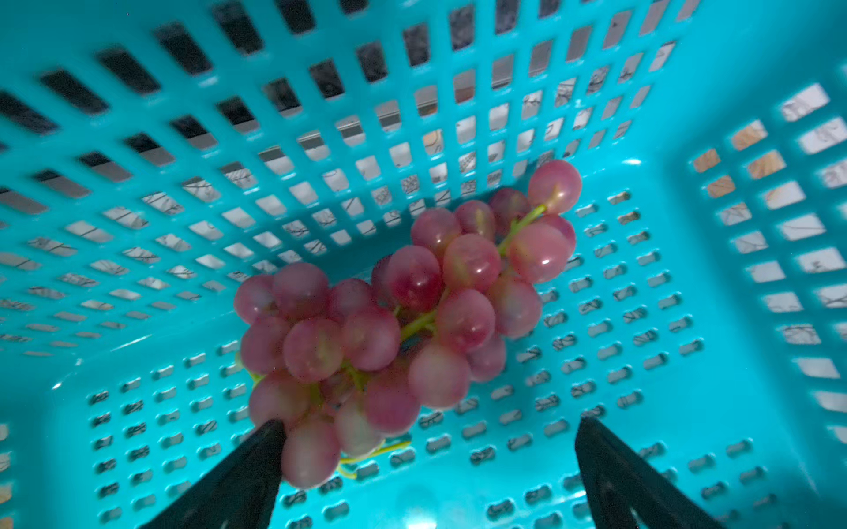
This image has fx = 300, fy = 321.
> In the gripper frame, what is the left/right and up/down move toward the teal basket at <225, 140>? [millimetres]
Move 52 mm left and 81 mm up.
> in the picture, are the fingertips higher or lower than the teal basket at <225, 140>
In the picture, the fingertips appear lower than the teal basket at <225, 140>.
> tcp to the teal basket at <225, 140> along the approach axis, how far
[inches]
0.7 in from the fingertips.
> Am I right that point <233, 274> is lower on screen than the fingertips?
No.
